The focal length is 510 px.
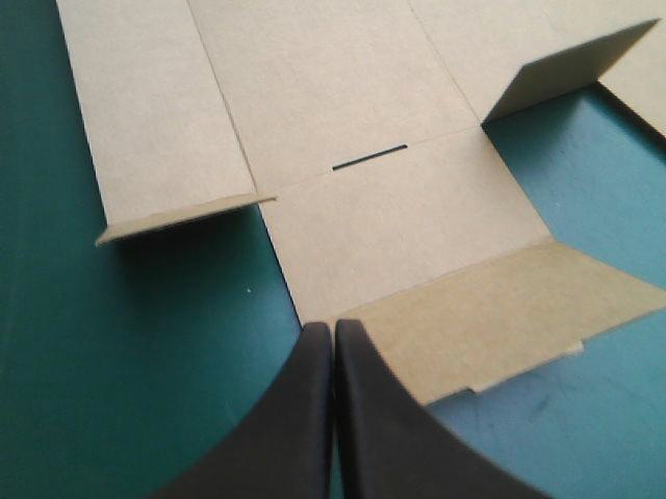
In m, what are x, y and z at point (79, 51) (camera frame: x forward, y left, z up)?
(0.411, 0.197, 0.137)

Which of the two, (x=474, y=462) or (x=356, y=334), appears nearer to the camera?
(x=474, y=462)

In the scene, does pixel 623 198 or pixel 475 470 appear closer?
pixel 475 470

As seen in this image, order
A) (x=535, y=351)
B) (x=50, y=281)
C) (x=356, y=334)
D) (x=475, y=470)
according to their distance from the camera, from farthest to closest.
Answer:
(x=50, y=281) > (x=535, y=351) > (x=356, y=334) > (x=475, y=470)

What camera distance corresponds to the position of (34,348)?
0.324m

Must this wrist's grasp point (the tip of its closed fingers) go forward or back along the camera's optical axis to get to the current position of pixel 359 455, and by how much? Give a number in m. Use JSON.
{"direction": "back", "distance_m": 0.053}

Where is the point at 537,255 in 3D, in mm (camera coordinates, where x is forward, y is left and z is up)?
(337, -136, -20)

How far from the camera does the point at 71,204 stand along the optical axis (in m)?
0.362

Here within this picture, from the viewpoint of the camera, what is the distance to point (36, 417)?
0.309 meters

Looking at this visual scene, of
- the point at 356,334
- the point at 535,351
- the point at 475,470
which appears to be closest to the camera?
the point at 475,470

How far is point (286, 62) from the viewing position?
41.1 cm

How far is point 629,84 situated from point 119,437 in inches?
17.28

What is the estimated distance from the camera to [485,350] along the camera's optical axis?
0.247 m

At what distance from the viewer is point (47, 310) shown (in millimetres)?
334

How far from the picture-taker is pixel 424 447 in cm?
6.9

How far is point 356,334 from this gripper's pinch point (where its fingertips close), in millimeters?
16

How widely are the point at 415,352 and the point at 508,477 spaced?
20.6 cm

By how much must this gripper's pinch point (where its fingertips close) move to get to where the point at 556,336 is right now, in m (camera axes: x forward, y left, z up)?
(0.121, -0.104, -0.021)

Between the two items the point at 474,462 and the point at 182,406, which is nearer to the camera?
the point at 474,462

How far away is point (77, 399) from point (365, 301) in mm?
186

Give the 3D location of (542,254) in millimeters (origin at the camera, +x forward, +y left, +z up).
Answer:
(336, -139, -20)

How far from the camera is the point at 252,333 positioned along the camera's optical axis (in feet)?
1.080

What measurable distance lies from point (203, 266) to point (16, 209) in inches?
5.46

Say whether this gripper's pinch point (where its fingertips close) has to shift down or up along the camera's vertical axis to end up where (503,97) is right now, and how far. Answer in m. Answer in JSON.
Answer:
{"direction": "up", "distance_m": 0.118}

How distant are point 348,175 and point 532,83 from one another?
5.48 inches

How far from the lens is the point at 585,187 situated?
0.372 m

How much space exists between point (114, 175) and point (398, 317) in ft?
0.733
